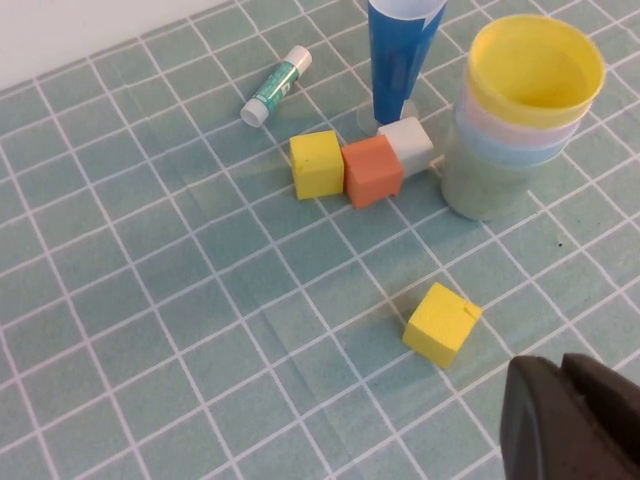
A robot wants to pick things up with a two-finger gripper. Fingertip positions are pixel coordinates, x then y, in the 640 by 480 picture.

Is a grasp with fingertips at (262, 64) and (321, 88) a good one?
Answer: Yes

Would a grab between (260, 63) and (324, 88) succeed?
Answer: Yes

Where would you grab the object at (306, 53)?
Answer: [[259, 82], [299, 100]]

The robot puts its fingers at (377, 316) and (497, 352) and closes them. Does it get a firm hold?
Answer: Yes

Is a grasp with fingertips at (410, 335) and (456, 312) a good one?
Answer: No

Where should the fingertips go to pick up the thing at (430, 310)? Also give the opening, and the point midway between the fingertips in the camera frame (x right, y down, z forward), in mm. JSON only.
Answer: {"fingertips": [[400, 308], [477, 355]], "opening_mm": 58, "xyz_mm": [78, 57, 406]}

